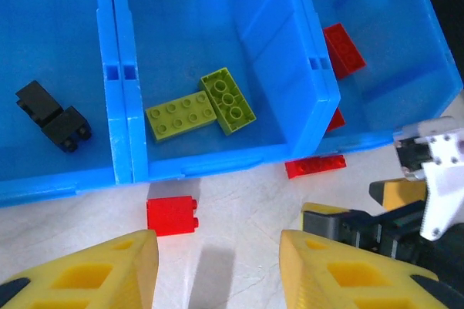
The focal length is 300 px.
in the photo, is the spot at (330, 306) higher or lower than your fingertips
Lower.
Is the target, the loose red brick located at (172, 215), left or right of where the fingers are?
Left.
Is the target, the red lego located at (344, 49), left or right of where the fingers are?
Right.
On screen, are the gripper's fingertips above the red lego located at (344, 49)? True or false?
False.
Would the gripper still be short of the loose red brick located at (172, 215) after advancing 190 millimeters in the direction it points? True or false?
False.
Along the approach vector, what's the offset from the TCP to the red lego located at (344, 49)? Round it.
0.31 meters.
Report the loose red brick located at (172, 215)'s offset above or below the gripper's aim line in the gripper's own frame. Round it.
Down by 0.10 meters.
